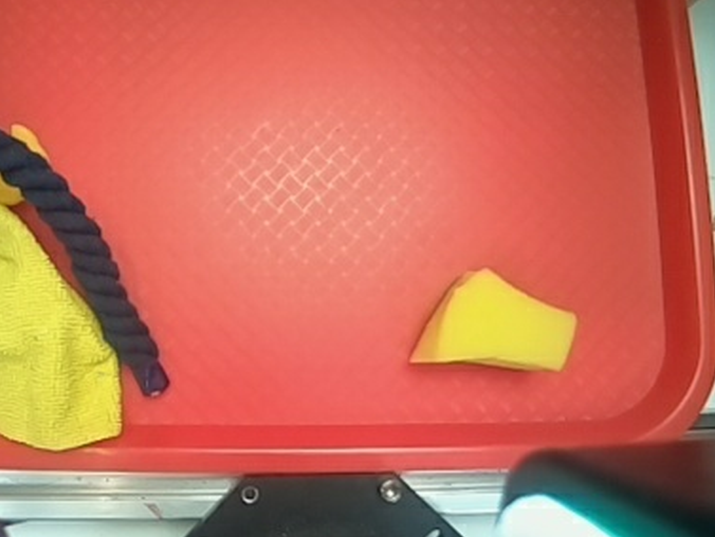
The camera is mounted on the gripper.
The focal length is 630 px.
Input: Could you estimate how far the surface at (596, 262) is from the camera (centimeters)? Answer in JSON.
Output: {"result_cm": 30.2}
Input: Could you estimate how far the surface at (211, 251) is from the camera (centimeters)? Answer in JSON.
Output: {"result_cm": 27.4}
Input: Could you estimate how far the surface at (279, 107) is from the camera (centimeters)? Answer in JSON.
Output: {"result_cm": 28.6}
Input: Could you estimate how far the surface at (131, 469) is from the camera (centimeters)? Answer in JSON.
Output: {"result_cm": 24.7}
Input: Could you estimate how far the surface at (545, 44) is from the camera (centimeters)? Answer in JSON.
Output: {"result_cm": 31.0}
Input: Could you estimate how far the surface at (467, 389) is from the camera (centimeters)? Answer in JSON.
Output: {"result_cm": 28.6}
